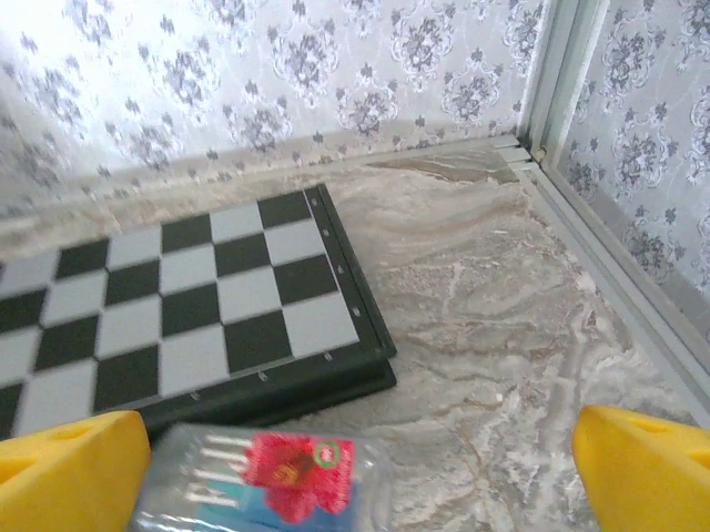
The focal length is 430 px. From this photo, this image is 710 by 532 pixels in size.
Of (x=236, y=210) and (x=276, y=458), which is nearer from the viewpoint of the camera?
(x=276, y=458)

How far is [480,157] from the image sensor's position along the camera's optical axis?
0.459 metres

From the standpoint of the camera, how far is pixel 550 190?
1.399 ft

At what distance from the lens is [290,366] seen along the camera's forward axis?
0.256 m

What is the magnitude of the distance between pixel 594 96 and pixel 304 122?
0.295 m

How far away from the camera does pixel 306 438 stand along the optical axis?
0.218 meters

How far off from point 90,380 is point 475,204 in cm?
33.3

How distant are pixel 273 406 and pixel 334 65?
12.90 inches

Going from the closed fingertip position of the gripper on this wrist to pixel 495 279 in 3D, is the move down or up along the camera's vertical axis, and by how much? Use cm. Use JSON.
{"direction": "up", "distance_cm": 2.5}

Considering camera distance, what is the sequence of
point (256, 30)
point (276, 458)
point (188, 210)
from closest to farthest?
1. point (276, 458)
2. point (256, 30)
3. point (188, 210)

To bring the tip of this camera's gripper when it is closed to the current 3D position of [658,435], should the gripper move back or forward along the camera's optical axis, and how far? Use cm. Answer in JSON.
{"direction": "back", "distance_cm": 1.9}

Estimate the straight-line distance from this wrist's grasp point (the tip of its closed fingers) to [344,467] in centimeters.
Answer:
13.2

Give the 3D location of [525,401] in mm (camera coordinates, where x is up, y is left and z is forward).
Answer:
(-86, -107, 273)

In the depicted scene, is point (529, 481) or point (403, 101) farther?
point (403, 101)

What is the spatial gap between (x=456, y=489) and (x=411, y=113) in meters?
0.376

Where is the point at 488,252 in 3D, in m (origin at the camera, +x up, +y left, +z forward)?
(0.012, -0.111, 0.363)

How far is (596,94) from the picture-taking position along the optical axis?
42.5 centimetres

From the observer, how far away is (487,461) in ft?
0.822

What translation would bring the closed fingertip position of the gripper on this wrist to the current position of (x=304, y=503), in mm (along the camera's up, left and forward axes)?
(-74, 25, 105)

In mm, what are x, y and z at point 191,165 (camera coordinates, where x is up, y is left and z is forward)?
(110, 180, 471)

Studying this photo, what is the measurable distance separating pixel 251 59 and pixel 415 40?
0.523 ft

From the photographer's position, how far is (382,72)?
438 mm

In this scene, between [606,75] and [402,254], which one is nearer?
[402,254]

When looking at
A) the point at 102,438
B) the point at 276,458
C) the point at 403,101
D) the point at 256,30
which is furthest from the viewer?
the point at 403,101

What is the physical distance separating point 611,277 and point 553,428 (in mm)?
147

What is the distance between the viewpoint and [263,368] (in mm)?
256

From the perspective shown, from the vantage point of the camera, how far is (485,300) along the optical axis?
0.329 m
